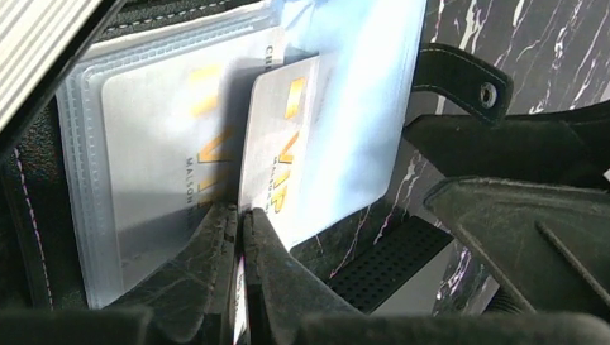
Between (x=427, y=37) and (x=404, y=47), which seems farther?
(x=427, y=37)

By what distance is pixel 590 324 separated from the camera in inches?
1.44

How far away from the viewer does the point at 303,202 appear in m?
0.190

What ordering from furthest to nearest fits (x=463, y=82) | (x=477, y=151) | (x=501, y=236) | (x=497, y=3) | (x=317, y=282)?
(x=497, y=3)
(x=477, y=151)
(x=463, y=82)
(x=501, y=236)
(x=317, y=282)

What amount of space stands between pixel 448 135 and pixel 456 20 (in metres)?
0.050

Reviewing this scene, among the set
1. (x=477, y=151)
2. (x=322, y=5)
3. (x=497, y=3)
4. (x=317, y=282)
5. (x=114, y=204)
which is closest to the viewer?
(x=317, y=282)

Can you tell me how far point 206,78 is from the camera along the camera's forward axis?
130 millimetres

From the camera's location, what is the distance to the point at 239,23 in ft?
0.440

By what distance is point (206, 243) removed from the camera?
11.2 cm

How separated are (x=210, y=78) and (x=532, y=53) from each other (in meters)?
0.274

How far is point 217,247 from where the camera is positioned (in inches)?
4.32

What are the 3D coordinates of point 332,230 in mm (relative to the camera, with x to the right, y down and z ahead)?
(11, 25, 239)

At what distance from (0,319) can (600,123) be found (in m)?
0.257

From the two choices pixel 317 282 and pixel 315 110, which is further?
pixel 315 110

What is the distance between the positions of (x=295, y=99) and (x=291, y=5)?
0.026m

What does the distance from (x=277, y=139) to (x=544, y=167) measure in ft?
0.480

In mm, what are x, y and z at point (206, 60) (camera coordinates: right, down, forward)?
(-23, -27, 128)

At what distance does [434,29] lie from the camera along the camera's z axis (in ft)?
0.759

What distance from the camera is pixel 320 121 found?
177 mm

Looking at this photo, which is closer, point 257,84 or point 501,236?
point 257,84

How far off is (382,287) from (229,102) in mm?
146

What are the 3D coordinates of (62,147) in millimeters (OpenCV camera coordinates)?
(-51, -5, 111)

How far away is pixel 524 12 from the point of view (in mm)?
305
